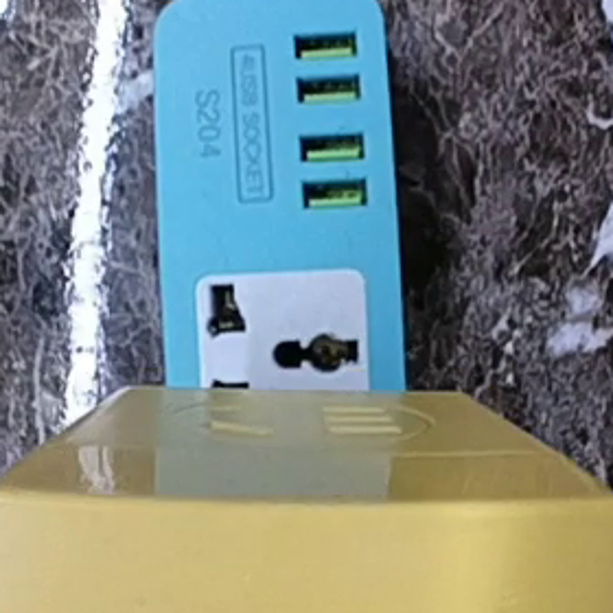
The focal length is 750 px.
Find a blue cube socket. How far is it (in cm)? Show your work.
Location: (276, 156)
Endpoints: (158, 195), (394, 183)
Span in pixels = sqrt((394 - 158)^2 + (195 - 183)^2) = 236 px
Real span: about 4.8 cm
Distance from the camera = focal length * real span / span in pixels = 750 * 4.8 / 236 = 15.3 cm
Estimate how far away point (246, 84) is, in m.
0.148
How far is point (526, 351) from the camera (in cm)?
17.6
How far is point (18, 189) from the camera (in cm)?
18.3
